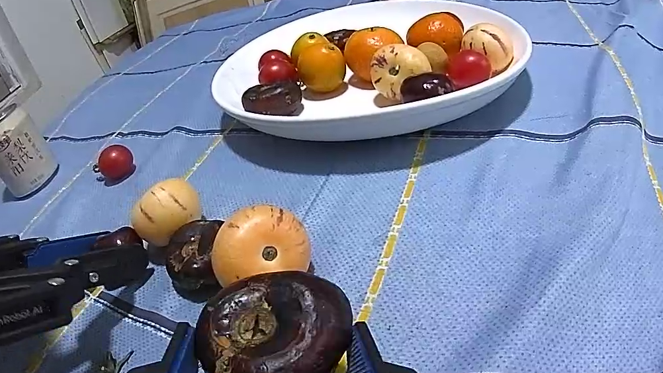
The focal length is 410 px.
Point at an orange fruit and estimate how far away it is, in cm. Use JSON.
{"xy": [361, 45], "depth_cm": 27.0}
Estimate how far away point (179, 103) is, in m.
0.405
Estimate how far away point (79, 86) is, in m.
1.386
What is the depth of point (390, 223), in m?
0.197
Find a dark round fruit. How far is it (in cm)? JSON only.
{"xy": [272, 335], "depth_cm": 10.8}
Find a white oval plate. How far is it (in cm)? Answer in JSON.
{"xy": [232, 79], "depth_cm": 32.7}
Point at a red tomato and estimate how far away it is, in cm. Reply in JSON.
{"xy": [468, 67], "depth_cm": 22.9}
